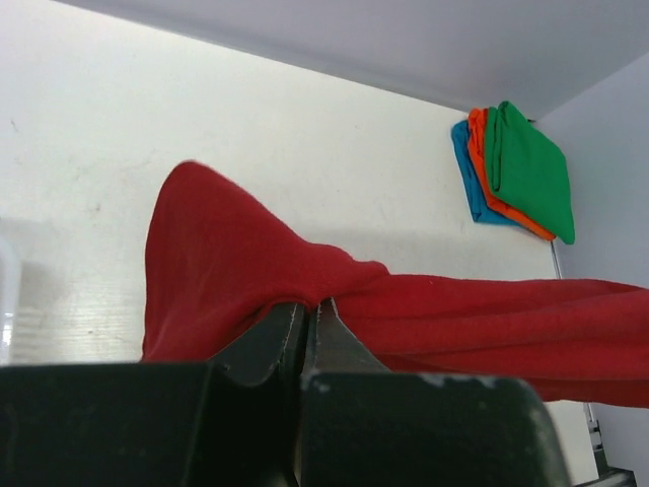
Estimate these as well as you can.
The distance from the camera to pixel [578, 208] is 83 cm.
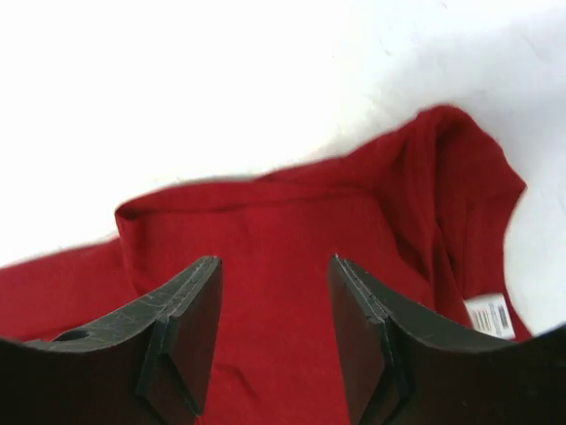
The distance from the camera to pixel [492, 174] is 19 cm.
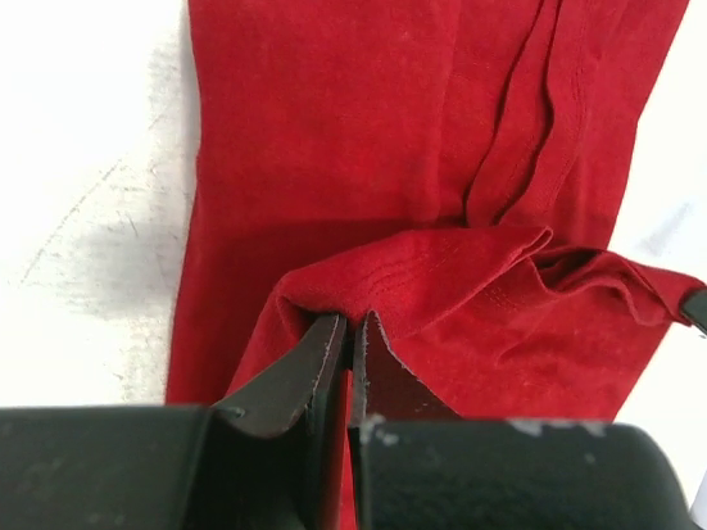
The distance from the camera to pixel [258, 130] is 17 cm.
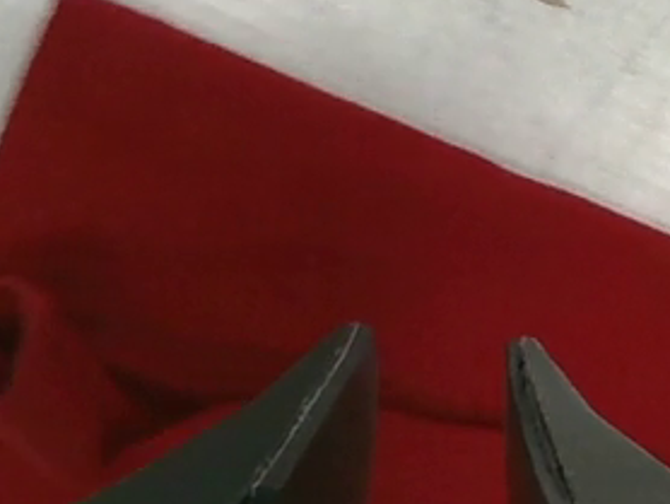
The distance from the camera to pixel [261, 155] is 21 cm.
